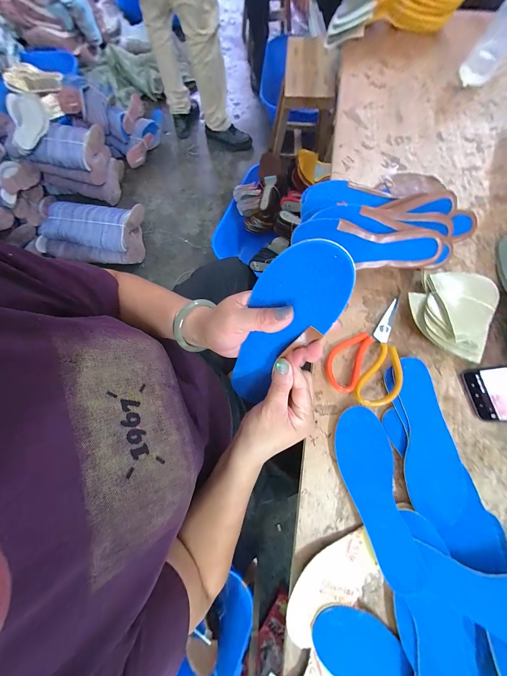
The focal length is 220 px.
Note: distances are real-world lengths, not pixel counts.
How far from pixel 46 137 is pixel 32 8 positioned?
48.67 inches

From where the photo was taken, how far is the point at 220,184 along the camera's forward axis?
1315 millimetres

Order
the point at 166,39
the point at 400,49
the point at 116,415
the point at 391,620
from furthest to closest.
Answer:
the point at 166,39, the point at 400,49, the point at 391,620, the point at 116,415

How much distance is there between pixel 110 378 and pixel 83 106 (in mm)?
1709

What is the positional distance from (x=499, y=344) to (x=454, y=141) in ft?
1.34

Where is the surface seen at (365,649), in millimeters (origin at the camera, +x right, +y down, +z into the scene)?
(139, 388, 273)

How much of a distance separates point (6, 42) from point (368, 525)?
285.5 centimetres

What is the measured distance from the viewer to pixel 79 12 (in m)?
1.43

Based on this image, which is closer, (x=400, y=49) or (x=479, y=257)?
(x=479, y=257)

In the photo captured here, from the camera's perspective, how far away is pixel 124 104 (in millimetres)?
1367

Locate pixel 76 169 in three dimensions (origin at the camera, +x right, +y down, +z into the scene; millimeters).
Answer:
(-870, -826, 1078)

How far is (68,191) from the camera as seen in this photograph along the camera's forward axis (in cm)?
122.9

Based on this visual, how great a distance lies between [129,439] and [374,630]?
0.40m

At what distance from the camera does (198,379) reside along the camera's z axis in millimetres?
354

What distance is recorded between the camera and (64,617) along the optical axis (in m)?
0.12

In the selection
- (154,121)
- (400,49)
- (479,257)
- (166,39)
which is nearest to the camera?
(479,257)

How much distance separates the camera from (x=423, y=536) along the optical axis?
0.29 metres

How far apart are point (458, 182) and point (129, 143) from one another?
163.9cm

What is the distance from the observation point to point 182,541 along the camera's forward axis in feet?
0.90

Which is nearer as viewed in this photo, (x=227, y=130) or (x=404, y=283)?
(x=404, y=283)

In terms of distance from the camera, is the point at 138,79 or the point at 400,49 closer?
the point at 400,49

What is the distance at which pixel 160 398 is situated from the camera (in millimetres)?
217

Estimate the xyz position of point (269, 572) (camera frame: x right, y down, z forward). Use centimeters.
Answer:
(6.4, 92.5, 86.4)
